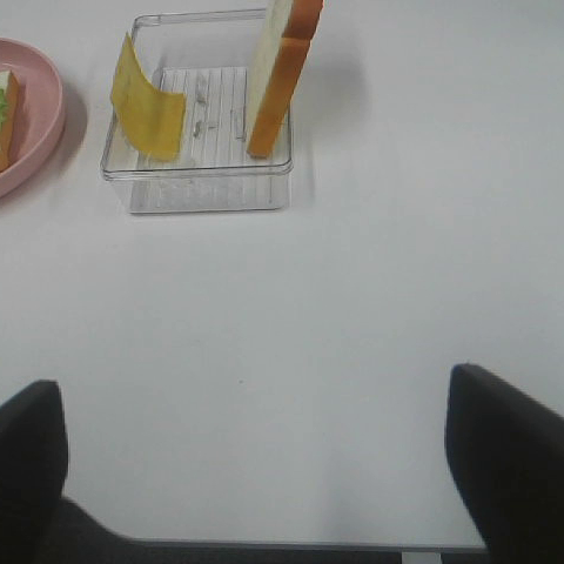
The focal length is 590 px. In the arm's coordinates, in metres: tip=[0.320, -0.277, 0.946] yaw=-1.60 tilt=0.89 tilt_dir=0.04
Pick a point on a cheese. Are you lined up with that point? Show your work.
Cheese: pixel (147, 108)
Where the gripper would land if lowered straight down: (269, 529)
Offset right in the image ≈ -0.093 m
Offset up in the image ≈ 0.318 m
Image right, in the arm's axes = (cos(yaw), sin(yaw)) = (cos(-1.60), sin(-1.60)) = (-0.029, -1.000)
Image up, in the arm's axes = (-sin(yaw), cos(yaw)) = (1.000, -0.029)
Move = offset right × image right + offset up × image up = -0.093 × (-0.029, -1.000) + 0.318 × (1.000, -0.029) = (0.321, 0.084) m
New position = tip + move = (0.320, -0.277) + (0.321, 0.084) = (0.641, -0.193) m
Length of the move = √(0.321² + 0.084²) = 0.332 m
Lined up (within 0.02 m)? 0.332 ≥ 0.02, so no
